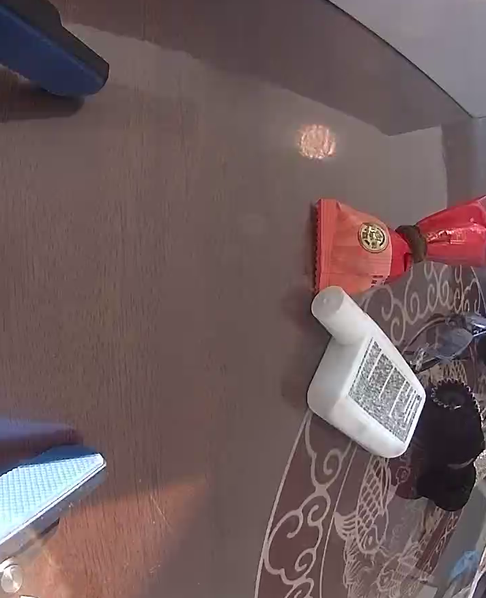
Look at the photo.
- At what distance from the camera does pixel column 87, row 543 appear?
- It's roughly 4.5 in from the lens.
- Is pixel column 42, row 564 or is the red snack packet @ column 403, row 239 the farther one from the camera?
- I'd go with the red snack packet @ column 403, row 239.
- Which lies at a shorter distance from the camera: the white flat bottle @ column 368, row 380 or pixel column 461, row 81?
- The white flat bottle @ column 368, row 380, by the look of it.
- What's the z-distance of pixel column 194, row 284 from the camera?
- Pixel column 194, row 284 sits about 5.4 in away.
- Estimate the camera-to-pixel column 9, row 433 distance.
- 3.9 in from the camera.
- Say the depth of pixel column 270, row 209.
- About 6.2 in.
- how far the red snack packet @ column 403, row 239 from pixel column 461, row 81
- Estimated: 7.5 in.
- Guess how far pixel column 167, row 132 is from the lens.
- Estimated at 5.0 in.
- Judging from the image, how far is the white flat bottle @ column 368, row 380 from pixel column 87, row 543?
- Approximately 5.2 in.
